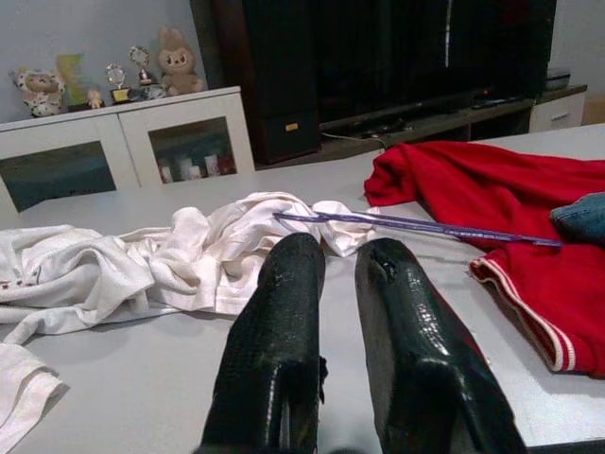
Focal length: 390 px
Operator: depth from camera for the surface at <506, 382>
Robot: 22.8 cm
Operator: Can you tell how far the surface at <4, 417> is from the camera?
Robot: 25.1 cm
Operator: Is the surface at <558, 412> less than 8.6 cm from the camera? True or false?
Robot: False
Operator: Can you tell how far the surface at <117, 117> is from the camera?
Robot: 110.4 cm
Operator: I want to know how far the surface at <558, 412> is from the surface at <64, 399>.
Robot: 31.7 cm
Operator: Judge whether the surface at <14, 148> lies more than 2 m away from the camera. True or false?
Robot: False
